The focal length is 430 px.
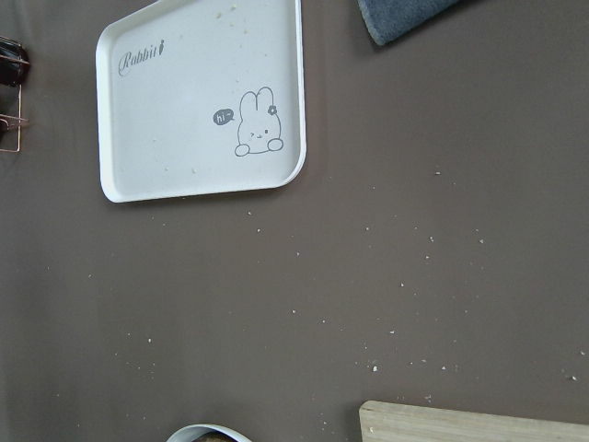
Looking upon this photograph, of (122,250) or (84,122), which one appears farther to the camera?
(84,122)

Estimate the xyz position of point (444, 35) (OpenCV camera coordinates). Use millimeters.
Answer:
(113, -140, 322)

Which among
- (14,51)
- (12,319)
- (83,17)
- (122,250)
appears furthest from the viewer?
(12,319)

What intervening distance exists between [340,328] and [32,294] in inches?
21.70

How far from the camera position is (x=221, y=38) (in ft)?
1.463

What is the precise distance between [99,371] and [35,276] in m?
0.208

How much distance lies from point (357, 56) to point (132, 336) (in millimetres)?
423

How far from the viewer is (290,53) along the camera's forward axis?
0.399m

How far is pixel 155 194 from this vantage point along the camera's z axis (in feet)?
1.641

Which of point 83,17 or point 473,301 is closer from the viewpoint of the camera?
point 473,301

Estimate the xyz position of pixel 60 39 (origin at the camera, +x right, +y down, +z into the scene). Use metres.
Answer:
(-0.344, -0.264, 0.619)

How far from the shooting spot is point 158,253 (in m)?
0.508

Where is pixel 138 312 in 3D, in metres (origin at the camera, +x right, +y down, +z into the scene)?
(-0.196, 0.116, 0.530)

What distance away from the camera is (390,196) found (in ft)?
1.143

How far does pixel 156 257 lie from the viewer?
0.510m

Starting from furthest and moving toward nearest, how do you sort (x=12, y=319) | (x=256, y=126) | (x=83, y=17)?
(x=12, y=319) > (x=83, y=17) > (x=256, y=126)

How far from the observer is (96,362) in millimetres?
583

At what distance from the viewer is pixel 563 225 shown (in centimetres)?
28.3

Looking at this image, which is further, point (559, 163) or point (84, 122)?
point (84, 122)

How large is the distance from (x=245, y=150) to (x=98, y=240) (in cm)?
27.6

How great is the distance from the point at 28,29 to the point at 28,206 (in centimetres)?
28.0

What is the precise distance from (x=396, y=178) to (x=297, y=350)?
0.606ft

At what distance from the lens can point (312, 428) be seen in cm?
39.4
